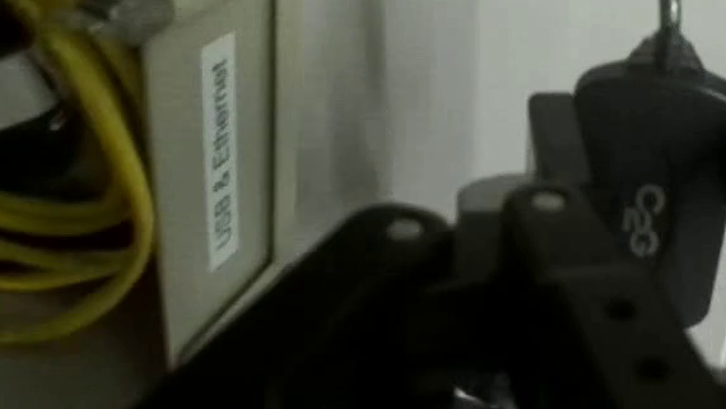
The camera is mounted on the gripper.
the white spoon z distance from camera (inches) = No white spoon in view
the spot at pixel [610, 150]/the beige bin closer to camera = spot at pixel [610, 150]
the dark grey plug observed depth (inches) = 6.4
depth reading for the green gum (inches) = Not visible
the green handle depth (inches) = Not in frame
